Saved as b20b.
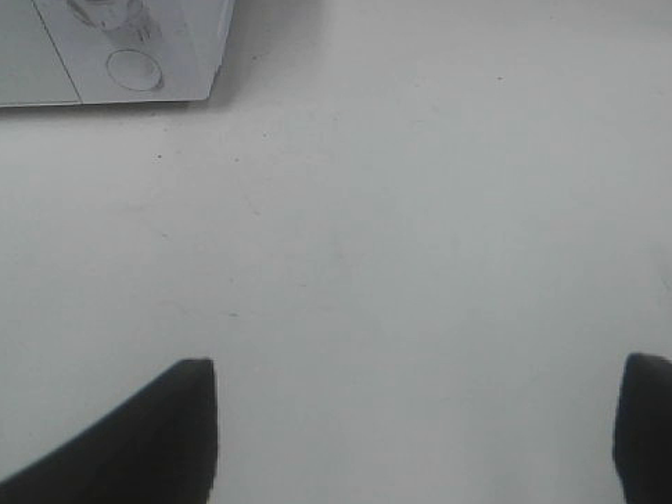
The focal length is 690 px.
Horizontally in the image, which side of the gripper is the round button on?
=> left
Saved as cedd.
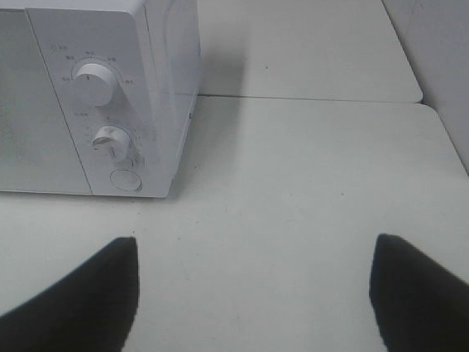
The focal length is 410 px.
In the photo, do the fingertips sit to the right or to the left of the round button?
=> right
